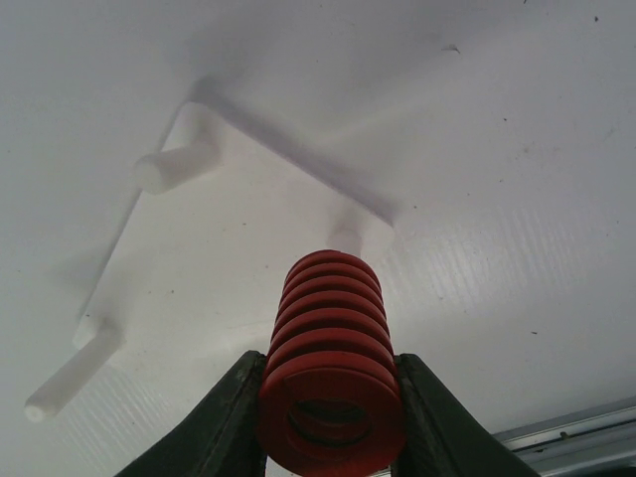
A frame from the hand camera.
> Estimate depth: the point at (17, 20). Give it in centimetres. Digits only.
17.9
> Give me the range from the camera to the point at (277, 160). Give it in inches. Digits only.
7.3
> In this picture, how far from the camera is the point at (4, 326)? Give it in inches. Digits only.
9.1
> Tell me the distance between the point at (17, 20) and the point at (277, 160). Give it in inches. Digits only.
5.4
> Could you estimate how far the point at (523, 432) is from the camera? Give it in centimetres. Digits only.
24.7
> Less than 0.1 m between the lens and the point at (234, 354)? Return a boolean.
false
